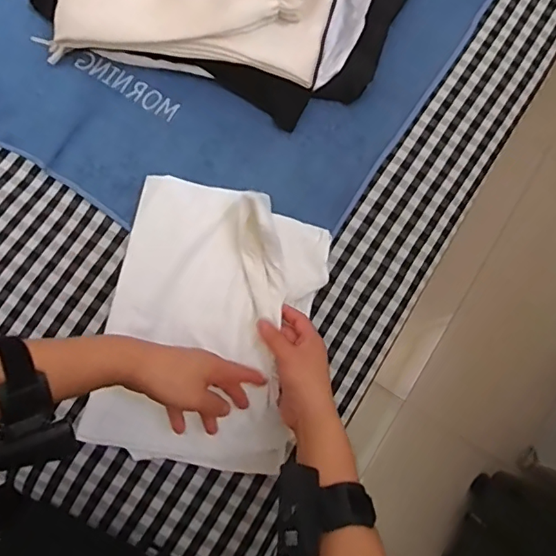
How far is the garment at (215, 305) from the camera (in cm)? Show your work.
Edges: (239, 191), (177, 461)
Actual span: about 31.0 cm
Apparent span = sqrt((239 - 177)^2 + (461 - 191)^2) = 277 px
Focal length: about 510 px
Distance = focal length * actual span / apparent span = 510 * 31.0 / 277 = 57.1 cm
